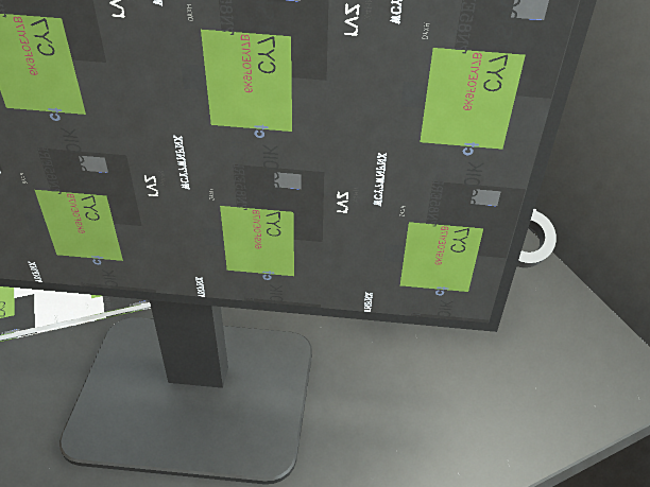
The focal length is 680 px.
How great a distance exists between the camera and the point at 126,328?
0.733 metres

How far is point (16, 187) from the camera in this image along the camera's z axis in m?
0.509

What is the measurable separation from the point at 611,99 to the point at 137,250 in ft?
1.790

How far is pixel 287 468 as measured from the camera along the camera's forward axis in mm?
620

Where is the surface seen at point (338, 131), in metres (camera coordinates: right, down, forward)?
(0.009, -0.074, 0.443)

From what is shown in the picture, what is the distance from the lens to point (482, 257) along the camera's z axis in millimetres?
507

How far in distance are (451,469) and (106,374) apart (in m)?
0.350

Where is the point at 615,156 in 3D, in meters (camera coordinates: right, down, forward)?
(0.338, -0.101, 0.774)

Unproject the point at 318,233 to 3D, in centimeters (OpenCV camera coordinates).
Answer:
(-0.5, -0.7, 50.9)

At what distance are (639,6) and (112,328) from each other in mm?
647

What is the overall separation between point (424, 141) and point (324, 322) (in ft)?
1.172

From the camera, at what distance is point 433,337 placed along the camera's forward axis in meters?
0.743

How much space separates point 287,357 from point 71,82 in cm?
37.1

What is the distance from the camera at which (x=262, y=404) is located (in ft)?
2.191

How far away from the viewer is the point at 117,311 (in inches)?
29.77

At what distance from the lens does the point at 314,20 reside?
15.43 inches

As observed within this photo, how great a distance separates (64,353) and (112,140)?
1.104 ft

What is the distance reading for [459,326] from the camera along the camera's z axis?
56.5cm
